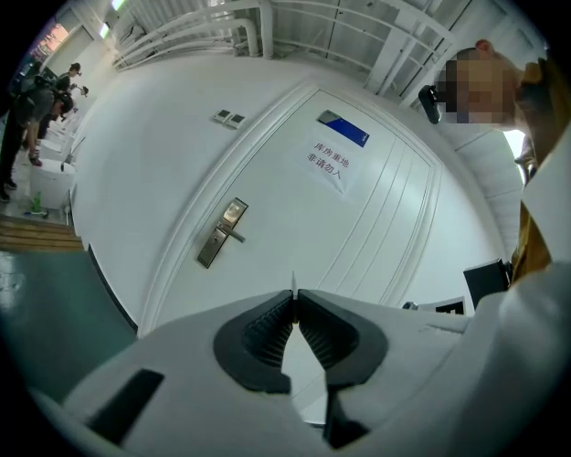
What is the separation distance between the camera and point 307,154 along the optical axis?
590 mm

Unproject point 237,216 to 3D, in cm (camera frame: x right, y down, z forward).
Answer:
(-20.7, -5.2, 56.9)

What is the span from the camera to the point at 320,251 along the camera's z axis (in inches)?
22.02

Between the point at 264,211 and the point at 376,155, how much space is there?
644mm

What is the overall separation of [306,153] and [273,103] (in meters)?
0.369

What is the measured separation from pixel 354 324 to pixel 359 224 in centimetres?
59.3

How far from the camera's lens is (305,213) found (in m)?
0.572

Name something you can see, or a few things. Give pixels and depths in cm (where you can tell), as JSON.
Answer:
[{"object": "lock", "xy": [224, 232], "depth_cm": 56.1}, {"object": "paper sign", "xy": [331, 161], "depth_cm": 58.6}, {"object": "thin key", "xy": [294, 282]}]

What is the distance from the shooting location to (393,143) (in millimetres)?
596

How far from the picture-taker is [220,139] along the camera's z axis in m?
0.592

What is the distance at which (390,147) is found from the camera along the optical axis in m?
0.594

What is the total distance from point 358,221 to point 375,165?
31.7 cm

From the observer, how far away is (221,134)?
1.948 ft

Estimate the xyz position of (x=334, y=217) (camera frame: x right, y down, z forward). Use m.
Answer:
(0.211, -0.045, 0.569)

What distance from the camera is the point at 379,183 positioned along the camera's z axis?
22.83 inches
